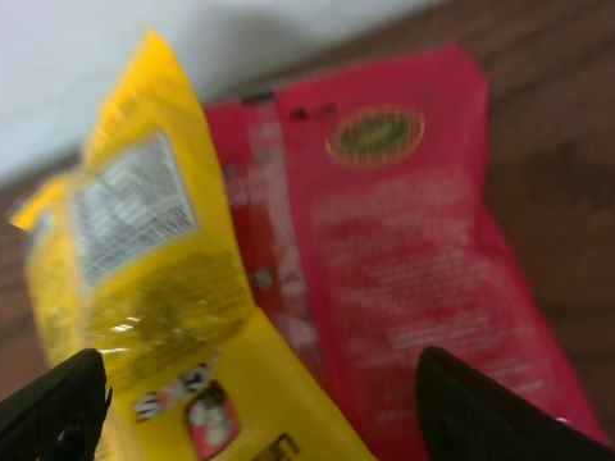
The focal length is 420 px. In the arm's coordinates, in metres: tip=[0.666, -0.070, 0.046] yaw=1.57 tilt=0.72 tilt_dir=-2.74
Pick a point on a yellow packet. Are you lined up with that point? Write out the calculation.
Yellow packet: pixel (221, 398)
Going straight down, the gripper lands at: (254, 380)
Gap right in the image ≈ -0.008 m
Gap up in the image ≈ -0.005 m
Image right, in the arm's axes = (cos(yaw), sin(yaw)) = (cos(1.57), sin(1.57)) = (0.001, 1.000)
Image up, in the arm's axes = (-sin(yaw), cos(yaw)) = (-1.000, 0.001)
Move = gap right × image right + gap up × image up = -0.008 × (0.001, 1.000) + (-0.005) × (-1.000, 0.001) = (0.005, -0.008) m
Target = tip + move = (0.666, -0.070) + (0.005, -0.008) = (0.671, -0.078) m
Length of the move = √(0.005² + (-0.008)²) = 0.009 m
Lined up (within 0.02 m)? 0.009 < 0.02, so yes
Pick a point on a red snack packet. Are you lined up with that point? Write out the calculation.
Red snack packet: pixel (377, 158)
Going straight down, the gripper lands at: (254, 380)
Gap right in the image ≈ 0.030 m
Gap up in the image ≈ 0.059 m
Image right, in the arm's axes = (cos(yaw), sin(yaw)) = (cos(1.57), sin(1.57)) = (0.001, 1.000)
Image up, in the arm's axes = (-sin(yaw), cos(yaw)) = (-1.000, 0.001)
Move = gap right × image right + gap up × image up = 0.030 × (0.001, 1.000) + 0.059 × (-1.000, 0.001) = (-0.059, 0.030) m
Target = tip + move = (0.666, -0.070) + (-0.059, 0.030) = (0.607, -0.040) m
Length of the move = √((-0.059)² + 0.030²) = 0.066 m
Lined up (within 0.02 m)? 0.066 ≥ 0.02, so no
